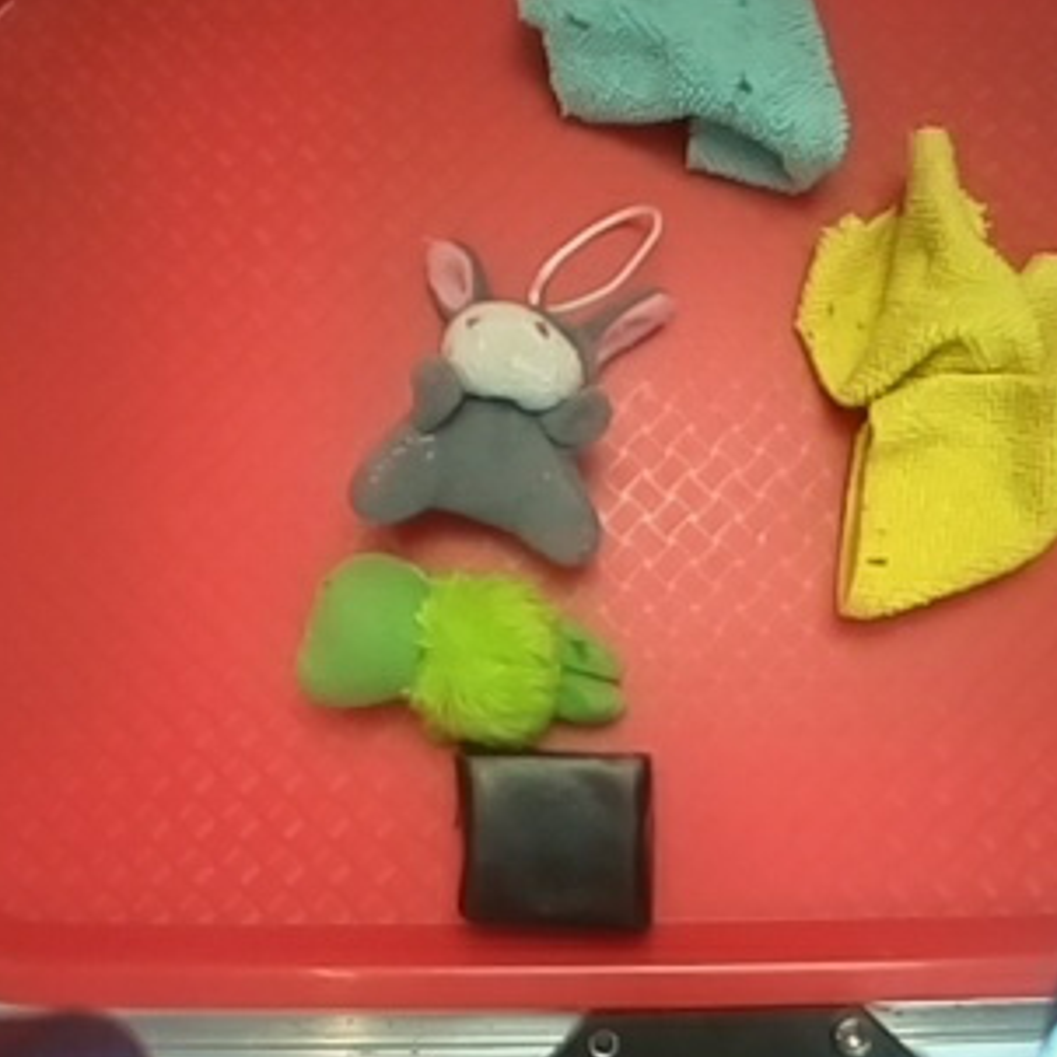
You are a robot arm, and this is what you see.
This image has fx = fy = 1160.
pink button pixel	Not in this picture
grey plush mouse (x, y)	(498, 407)
green plush toy (x, y)	(453, 652)
estimated depth of the crumpled light blue terry cloth	0.268 m
the yellow terry cloth depth (from camera)	0.254 m
